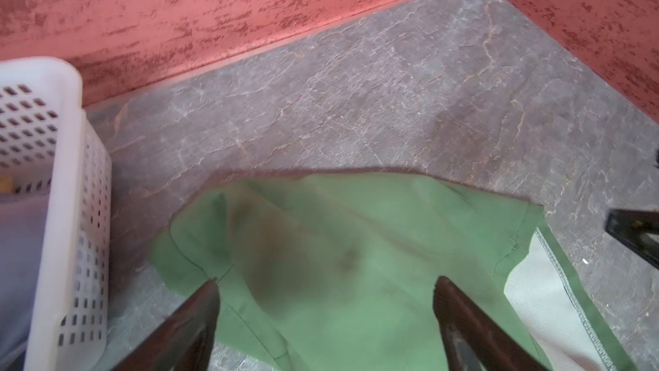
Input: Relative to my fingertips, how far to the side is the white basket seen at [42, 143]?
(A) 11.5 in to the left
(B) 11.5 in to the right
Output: A
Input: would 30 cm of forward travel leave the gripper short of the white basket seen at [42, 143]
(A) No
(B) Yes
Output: A
